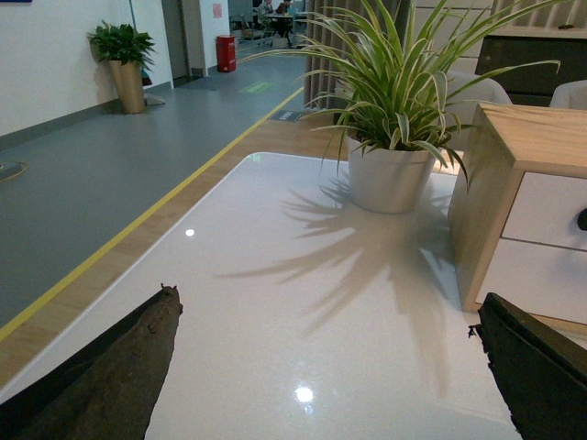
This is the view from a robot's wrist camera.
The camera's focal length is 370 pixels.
depth reading for the spot at pixel <371, 223>	26 inches.
line length the spot at pixel <371, 223> to the spot at pixel <376, 411>	14 inches.
distance camera to the spot at pixel <505, 339>	3 inches.
estimated depth of the spot at pixel <391, 28>	22 inches.
distance from camera to the spot at pixel <528, 260>	16 inches.
